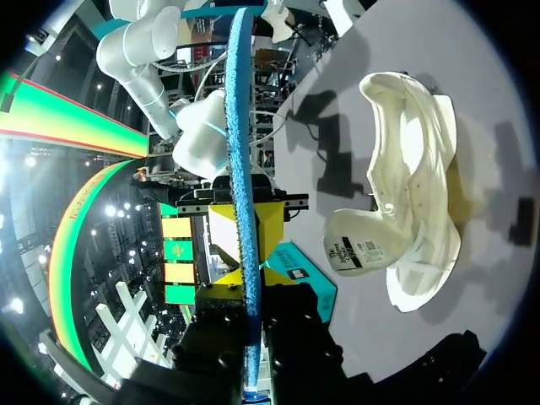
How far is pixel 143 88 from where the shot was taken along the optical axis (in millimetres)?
313

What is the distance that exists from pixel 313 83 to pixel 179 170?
2.07 meters

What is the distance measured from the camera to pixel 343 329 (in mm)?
332

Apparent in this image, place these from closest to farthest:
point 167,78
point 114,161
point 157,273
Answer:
point 167,78, point 114,161, point 157,273

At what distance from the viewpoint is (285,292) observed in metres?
0.08

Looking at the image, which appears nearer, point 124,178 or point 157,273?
point 124,178

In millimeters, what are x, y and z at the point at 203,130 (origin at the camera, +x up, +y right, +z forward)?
(128, -107, 290)

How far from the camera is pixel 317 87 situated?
1.361 feet

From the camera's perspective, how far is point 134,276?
484.8cm

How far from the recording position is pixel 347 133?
334 millimetres

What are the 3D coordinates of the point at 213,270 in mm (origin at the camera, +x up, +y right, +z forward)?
(-2737, -1984, 6577)

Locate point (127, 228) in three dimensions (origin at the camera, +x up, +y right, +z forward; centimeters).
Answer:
(-92.5, -474.8, 488.3)

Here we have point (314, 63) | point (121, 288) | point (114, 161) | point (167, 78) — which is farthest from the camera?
point (114, 161)

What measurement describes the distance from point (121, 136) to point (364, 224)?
594.6 centimetres

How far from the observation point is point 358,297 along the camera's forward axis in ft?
1.00

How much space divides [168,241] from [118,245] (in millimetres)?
2256

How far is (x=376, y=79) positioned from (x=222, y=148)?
0.859ft

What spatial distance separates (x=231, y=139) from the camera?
0.06 meters

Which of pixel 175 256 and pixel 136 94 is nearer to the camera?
pixel 136 94

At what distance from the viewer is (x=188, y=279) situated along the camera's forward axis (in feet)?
20.74

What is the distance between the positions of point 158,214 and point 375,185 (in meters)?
7.45

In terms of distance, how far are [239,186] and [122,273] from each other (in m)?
6.72

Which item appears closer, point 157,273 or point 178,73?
point 178,73
